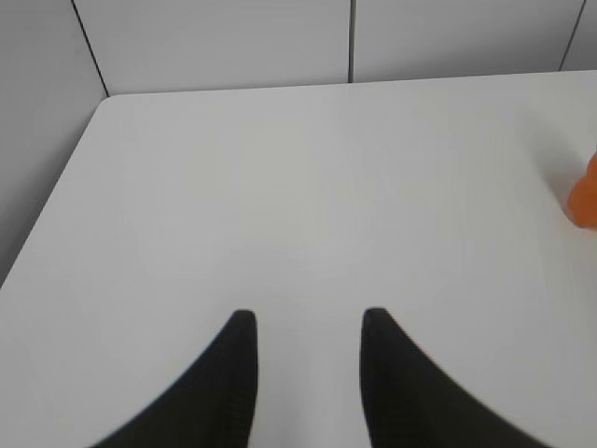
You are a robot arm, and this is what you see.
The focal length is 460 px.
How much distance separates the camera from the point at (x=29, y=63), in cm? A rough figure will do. It's 54 centimetres away.
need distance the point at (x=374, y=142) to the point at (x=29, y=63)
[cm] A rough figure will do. They're about 42 centimetres apart.
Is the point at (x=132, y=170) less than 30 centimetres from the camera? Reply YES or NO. NO
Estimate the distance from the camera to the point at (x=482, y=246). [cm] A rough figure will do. 45 centimetres, roughly.
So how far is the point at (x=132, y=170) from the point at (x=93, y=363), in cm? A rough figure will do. Straight line: 26 centimetres.
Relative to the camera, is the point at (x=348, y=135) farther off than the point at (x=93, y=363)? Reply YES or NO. YES
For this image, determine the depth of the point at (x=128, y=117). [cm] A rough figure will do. The camera is 66 centimetres from the point at (x=128, y=117).
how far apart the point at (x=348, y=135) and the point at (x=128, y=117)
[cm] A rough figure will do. Best guess: 32 centimetres.
